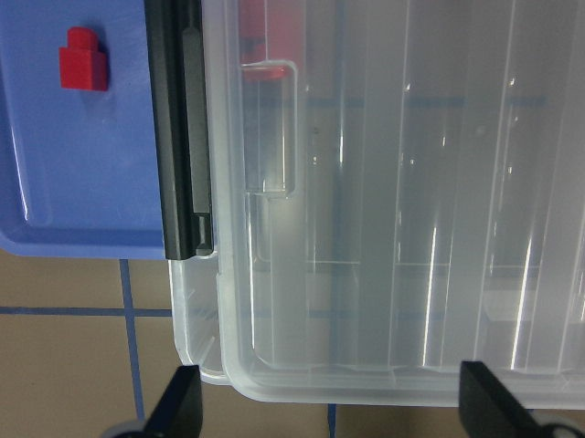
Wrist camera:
How far is the spot at (85, 385) from where the picture was taken? I need it in metres. No need to be exact.
Approx. 0.53 m.
Roughly how far is the block located at (83, 62) from the spot at (85, 385) in the actual scene? I need it in metres. No need to be exact.
Approx. 0.38 m.
Give me the depth of the block located at (83, 62). I need it in metres. No need to be exact.
Approx. 0.40 m.
From where the camera is, is the spot at (203, 124) the more distant one compared to the spot at (126, 75)?
Nope.
Calculate the distance from the spot at (175, 244) to the spot at (126, 75). I need it in metres. No need to be exact.
Approx. 0.23 m.
Which sits further from the lens, the spot at (175, 244) or the spot at (62, 29)?
The spot at (62, 29).
Guess how far the spot at (75, 146) is from the lens. I need it in metres. No need to be exact.
Approx. 0.45 m.
